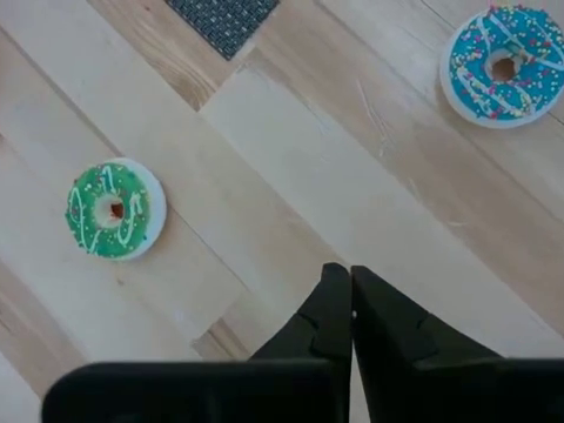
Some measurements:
The teal donut at (509, 65) is how far from the camera? A rough figure will do.
6 inches
Distance of the green donut at (113, 210) from the lens? A rough figure will do.
8 inches
Can you tell how far the point at (24, 27) is from the camera? A rough figure will do.
9 inches
